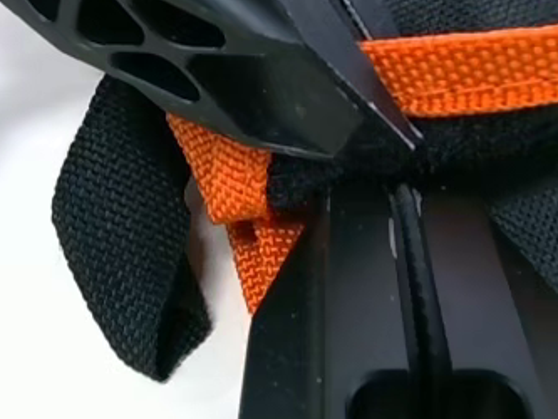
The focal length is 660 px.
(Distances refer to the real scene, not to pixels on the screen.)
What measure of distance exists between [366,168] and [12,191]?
6.7 centimetres

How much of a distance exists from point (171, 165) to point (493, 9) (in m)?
0.053

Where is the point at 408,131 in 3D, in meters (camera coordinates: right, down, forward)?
(0.016, -0.009, 0.080)

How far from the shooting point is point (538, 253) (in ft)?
0.302

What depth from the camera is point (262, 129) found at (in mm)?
82

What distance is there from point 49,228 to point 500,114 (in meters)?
0.076

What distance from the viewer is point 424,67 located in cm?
7.7

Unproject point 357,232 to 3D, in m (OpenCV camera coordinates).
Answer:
(0.009, 0.003, 0.078)

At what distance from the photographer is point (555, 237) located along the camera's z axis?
92 mm

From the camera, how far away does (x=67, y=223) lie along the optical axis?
10.0 centimetres

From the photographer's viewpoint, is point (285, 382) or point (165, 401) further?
point (165, 401)

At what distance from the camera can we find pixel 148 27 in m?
0.074

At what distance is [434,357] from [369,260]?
0.045 feet

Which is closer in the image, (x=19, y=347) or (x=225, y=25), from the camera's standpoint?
(x=225, y=25)

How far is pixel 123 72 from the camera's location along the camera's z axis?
83 mm

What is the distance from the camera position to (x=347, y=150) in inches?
3.14

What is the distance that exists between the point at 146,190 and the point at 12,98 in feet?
0.154

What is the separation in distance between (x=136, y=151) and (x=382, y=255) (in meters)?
0.044

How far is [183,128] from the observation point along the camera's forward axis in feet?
0.314

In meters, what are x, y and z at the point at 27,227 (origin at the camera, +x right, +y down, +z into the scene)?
(-0.042, 0.003, 0.117)
